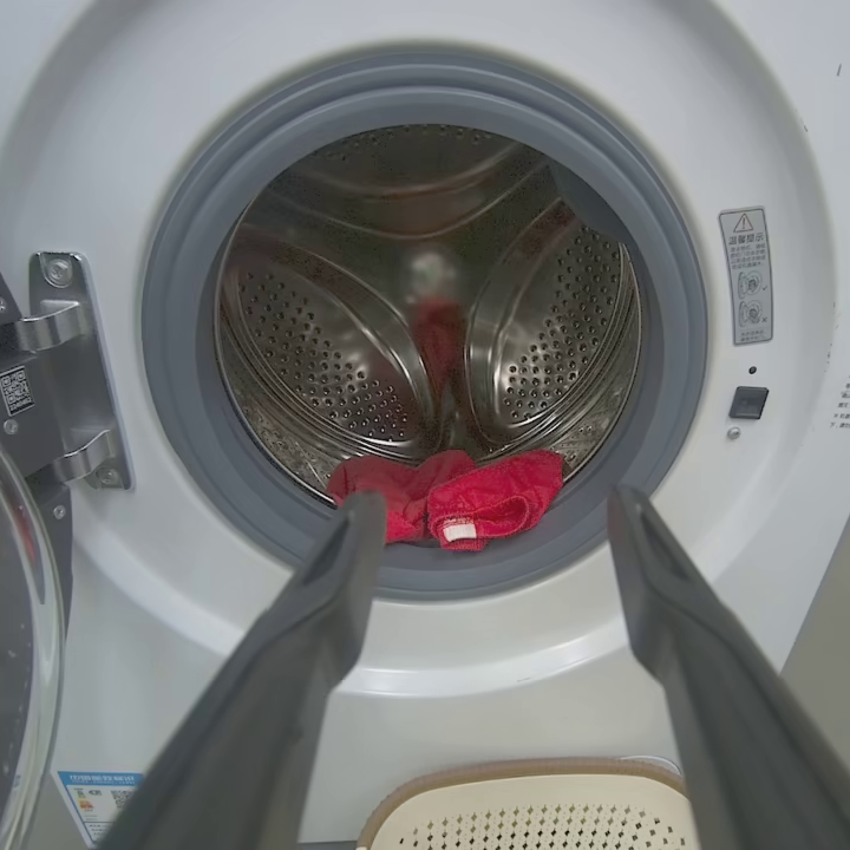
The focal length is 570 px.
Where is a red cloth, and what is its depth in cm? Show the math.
Position in the image: (490, 503)
Edge pixels: (429, 529), (561, 476)
Apparent size = √((561 - 429)² + (529 - 476)²) = 142 px
Real size ≈ 12.0 cm
Depth = focal length · real size / apparent size = 570 · 12.0 / 142 = 48.2 cm
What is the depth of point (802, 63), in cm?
27.9
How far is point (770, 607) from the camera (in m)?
0.451
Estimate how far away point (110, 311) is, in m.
0.316
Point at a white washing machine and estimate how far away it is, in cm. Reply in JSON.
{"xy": [753, 137], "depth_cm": 30.7}
